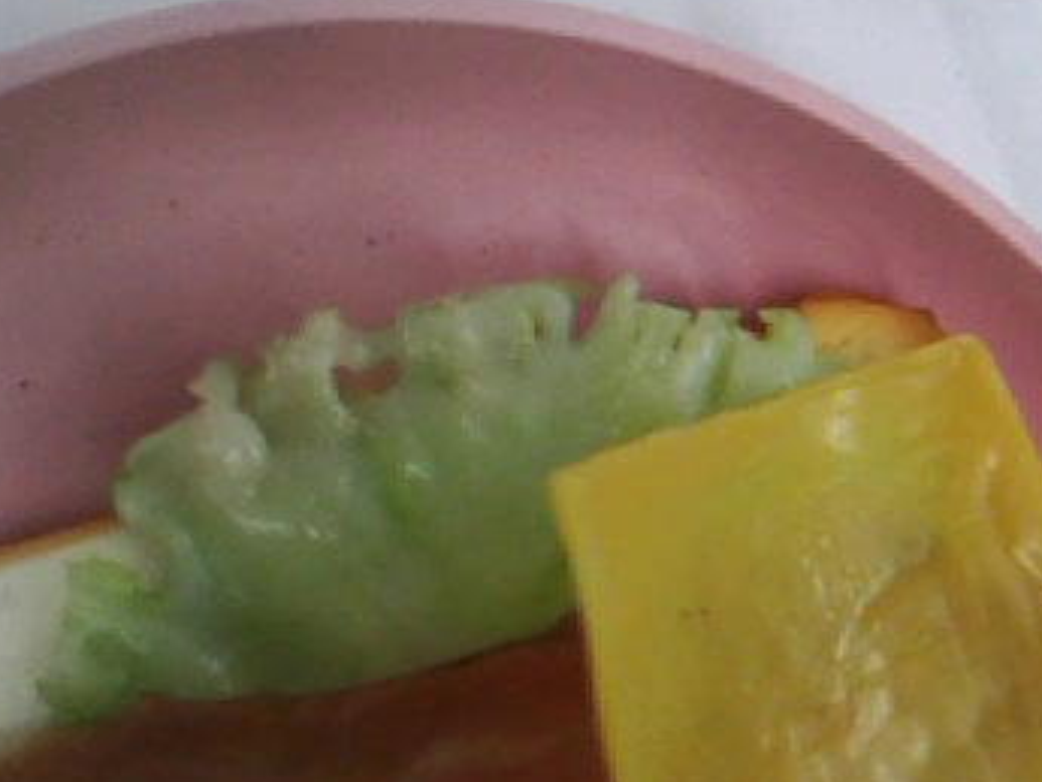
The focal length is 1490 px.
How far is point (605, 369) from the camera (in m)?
0.159
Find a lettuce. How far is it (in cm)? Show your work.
Pixel: (339, 523)
Edges: (409, 309), (458, 652)
Span in the image = sqrt((458 - 409)**2 + (652 - 309)**2) = 346 px
Actual span ~ 3.6 cm
Distance = focal length * actual span / span in the image = 1490 * 3.6 / 346 = 15.5 cm
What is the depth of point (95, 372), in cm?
16.3
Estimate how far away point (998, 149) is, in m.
0.215
